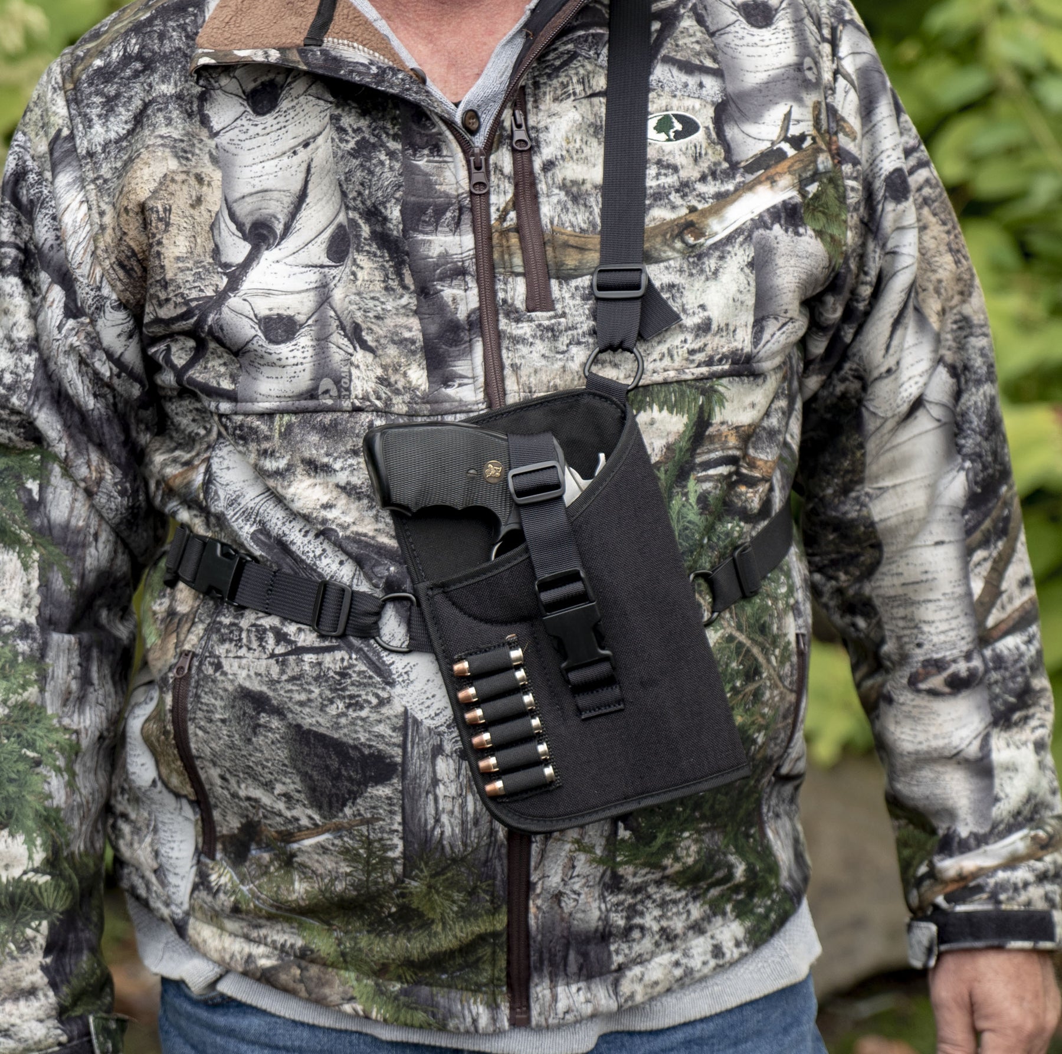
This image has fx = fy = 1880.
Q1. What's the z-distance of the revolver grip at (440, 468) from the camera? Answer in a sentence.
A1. The revolver grip at (440, 468) appears at a camera distance of 42.2 in.

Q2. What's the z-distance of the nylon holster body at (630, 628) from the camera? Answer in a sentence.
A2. The nylon holster body at (630, 628) appears at a camera distance of 43.0 in.

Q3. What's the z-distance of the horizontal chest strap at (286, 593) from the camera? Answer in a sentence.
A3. The horizontal chest strap at (286, 593) appears at a camera distance of 44.5 in.

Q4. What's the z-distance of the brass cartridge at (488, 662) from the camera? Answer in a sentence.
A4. The brass cartridge at (488, 662) appears at a camera distance of 42.4 in.

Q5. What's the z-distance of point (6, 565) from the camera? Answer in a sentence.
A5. Point (6, 565) appears at a camera distance of 46.5 in.

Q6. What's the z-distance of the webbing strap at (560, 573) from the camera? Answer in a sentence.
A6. The webbing strap at (560, 573) appears at a camera distance of 42.0 in.

